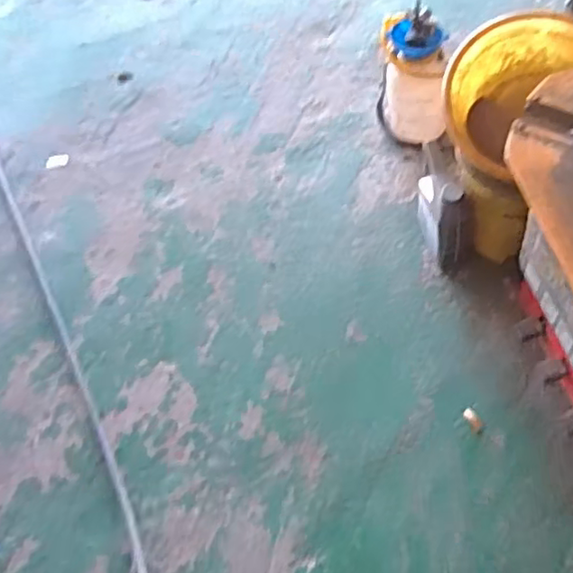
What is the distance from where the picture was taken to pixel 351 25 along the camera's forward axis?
7.083 feet

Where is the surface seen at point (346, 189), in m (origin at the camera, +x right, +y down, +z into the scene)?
(0.177, -0.283, 1.775)

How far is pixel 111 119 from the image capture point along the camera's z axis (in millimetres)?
2117

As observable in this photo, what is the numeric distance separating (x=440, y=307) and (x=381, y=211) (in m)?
0.352

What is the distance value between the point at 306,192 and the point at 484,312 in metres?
0.627

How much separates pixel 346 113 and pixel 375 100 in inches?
3.91

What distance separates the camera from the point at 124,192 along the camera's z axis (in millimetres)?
1898

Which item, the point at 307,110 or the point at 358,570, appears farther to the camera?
the point at 307,110

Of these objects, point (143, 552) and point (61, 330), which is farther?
point (61, 330)

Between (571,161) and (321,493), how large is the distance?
88.6 cm

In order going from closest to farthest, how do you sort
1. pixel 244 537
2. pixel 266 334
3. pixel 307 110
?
pixel 244 537 → pixel 266 334 → pixel 307 110

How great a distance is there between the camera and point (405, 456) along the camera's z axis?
1398 millimetres

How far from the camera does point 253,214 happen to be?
180.1 centimetres

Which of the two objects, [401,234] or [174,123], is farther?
[174,123]

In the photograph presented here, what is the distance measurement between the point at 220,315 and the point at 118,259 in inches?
13.08

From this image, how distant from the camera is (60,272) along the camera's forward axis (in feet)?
5.936

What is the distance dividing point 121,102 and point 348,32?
0.797 meters

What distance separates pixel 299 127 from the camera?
1931mm

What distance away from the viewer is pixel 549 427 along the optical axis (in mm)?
1329

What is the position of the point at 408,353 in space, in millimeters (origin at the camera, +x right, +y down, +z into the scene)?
(294, 150, 1496)

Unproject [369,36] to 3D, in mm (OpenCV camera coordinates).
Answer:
(290, -890, 2109)

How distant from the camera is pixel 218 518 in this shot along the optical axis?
56.87 inches

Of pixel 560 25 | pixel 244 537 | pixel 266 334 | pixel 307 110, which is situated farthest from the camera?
pixel 307 110
